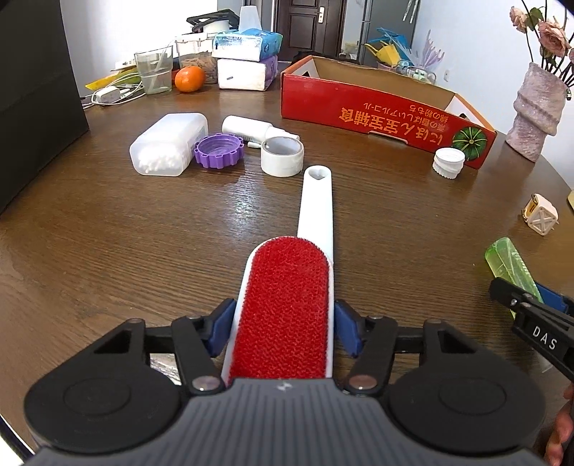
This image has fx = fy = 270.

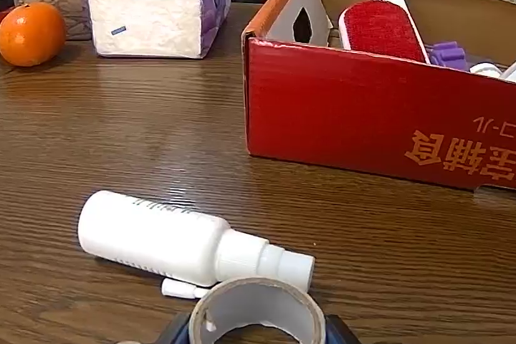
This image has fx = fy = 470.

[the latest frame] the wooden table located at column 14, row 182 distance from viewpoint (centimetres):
24.1
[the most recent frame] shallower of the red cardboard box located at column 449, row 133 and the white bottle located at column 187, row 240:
white bottle
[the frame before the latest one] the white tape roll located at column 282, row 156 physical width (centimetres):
4.3
